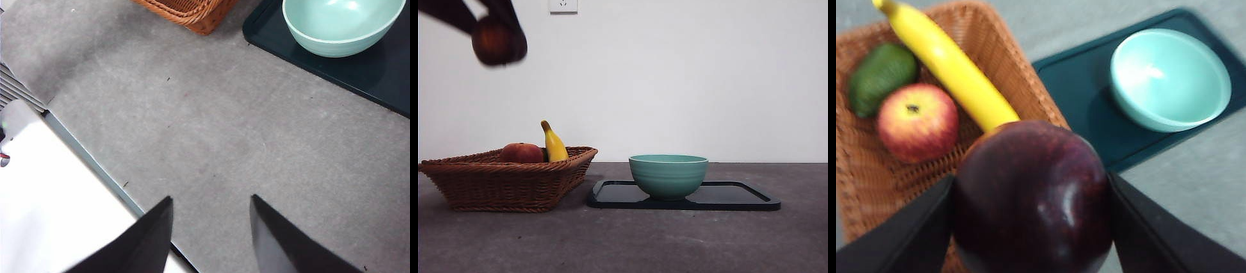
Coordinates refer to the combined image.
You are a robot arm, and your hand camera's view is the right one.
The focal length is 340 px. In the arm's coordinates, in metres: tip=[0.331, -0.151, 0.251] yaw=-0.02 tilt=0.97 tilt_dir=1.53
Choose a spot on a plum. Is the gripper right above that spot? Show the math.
Plum: pixel (1033, 201)
Where the gripper would land: (1035, 182)
Gap right in the picture ≈ -0.002 m
Gap up in the picture ≈ -0.016 m
Picture right, in the arm's axes = (cos(yaw), sin(yaw)) = (cos(-0.02), sin(-0.02)) = (1.000, -0.020)
Picture up, in the arm's axes = (-sin(yaw), cos(yaw)) = (0.020, 1.000)
Move = gap right × picture right + gap up × picture up = -0.002 × (1.000, -0.020) + (-0.016) × (0.020, 1.000) = (-0.002, -0.016) m
New position = tip + move = (0.331, -0.151) + (-0.002, -0.016) = (0.329, -0.167) m
Length of the move = √((-0.002)² + (-0.016)²) = 0.016 m
Lined up (within 0.02 m)? 0.016 < 0.02, so yes
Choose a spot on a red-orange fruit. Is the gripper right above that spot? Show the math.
Red-orange fruit: pixel (917, 121)
Where the gripper would land: (1035, 182)
Gap right in the picture ≈ -0.094 m
Gap up in the picture ≈ 0.104 m
Picture right, in the arm's axes = (cos(yaw), sin(yaw)) = (cos(-0.02), sin(-0.02)) = (1.000, -0.020)
Picture up, in the arm's axes = (-sin(yaw), cos(yaw)) = (0.020, 1.000)
Move = gap right × picture right + gap up × picture up = -0.094 × (1.000, -0.020) + 0.104 × (0.020, 1.000) = (-0.092, 0.106) m
New position = tip + move = (0.331, -0.151) + (-0.092, 0.106) = (0.239, -0.045) m
Length of the move = √((-0.092)² + 0.106²) = 0.140 m
Lined up (within 0.02 m)? 0.140 ≥ 0.02, so no
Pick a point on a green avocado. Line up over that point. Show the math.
Green avocado: pixel (881, 74)
Where the gripper would land: (1035, 182)
Gap right in the picture ≈ -0.140 m
Gap up in the picture ≈ 0.161 m
Picture right, in the arm's axes = (cos(yaw), sin(yaw)) = (cos(-0.02), sin(-0.02)) = (1.000, -0.020)
Picture up, in the arm's axes = (-sin(yaw), cos(yaw)) = (0.020, 1.000)
Move = gap right × picture right + gap up × picture up = -0.140 × (1.000, -0.020) + 0.161 × (0.020, 1.000) = (-0.137, 0.164) m
New position = tip + move = (0.331, -0.151) + (-0.137, 0.164) = (0.194, 0.013) m
Length of the move = √((-0.137)² + 0.164²) = 0.214 m
Lined up before moving (within 0.02 m)? 0.214 ≥ 0.02, so no
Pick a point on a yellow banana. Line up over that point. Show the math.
Yellow banana: pixel (945, 62)
Where the gripper would land: (1035, 182)
Gap right in the picture ≈ -0.083 m
Gap up in the picture ≈ 0.178 m
Picture right, in the arm's axes = (cos(yaw), sin(yaw)) = (cos(-0.02), sin(-0.02)) = (1.000, -0.020)
Picture up, in the arm's axes = (-sin(yaw), cos(yaw)) = (0.020, 1.000)
Move = gap right × picture right + gap up × picture up = -0.083 × (1.000, -0.020) + 0.178 × (0.020, 1.000) = (-0.079, 0.180) m
New position = tip + move = (0.331, -0.151) + (-0.079, 0.180) = (0.252, 0.029) m
Length of the move = √((-0.079)² + 0.180²) = 0.197 m
Lined up before moving (within 0.02 m)? 0.197 ≥ 0.02, so no
